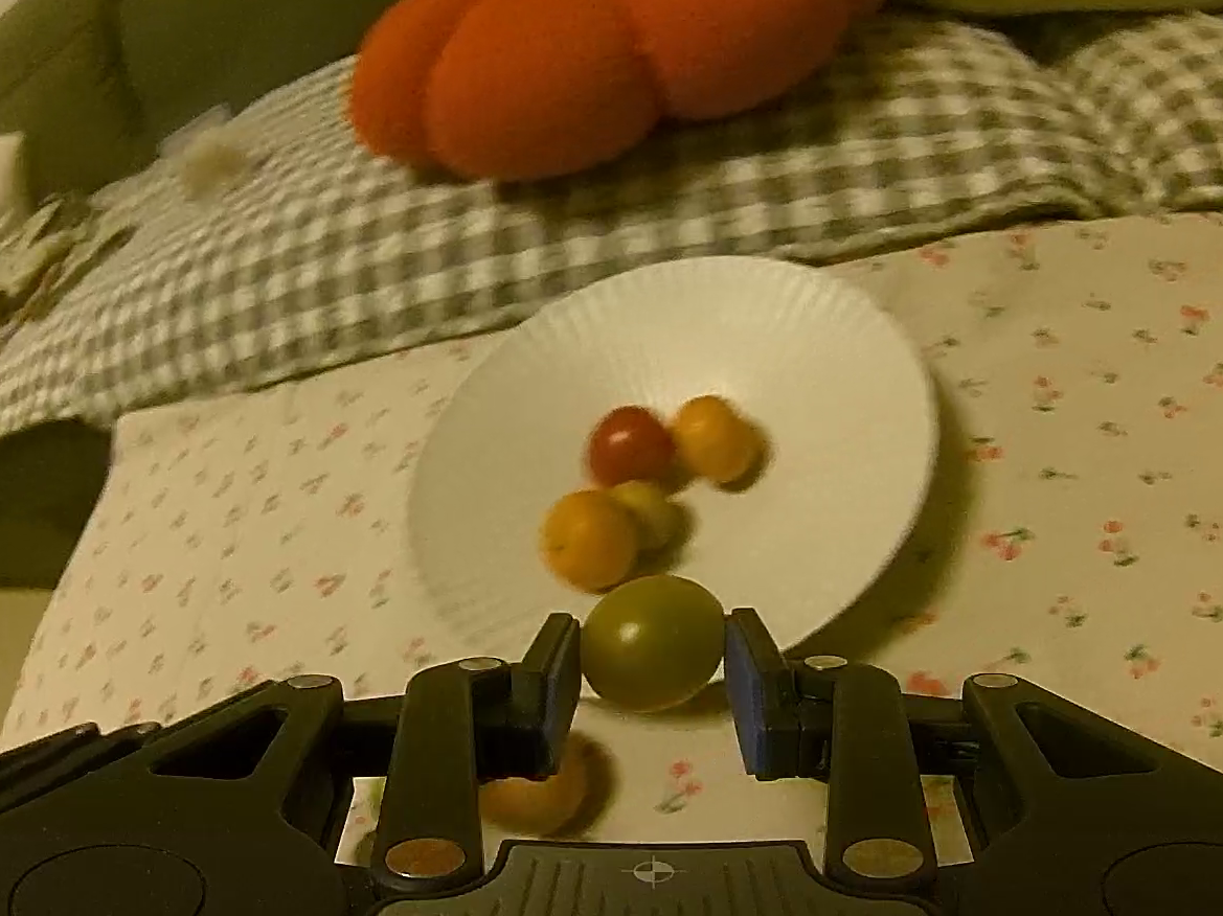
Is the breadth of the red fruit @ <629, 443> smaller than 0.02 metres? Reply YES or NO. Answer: NO
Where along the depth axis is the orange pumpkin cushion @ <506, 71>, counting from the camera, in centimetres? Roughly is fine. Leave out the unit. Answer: 36
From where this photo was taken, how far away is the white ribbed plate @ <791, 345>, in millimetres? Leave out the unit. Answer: 323
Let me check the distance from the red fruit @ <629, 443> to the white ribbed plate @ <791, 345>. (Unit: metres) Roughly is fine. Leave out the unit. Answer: 0.08
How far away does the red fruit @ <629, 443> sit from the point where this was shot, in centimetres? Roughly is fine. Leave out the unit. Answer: 30
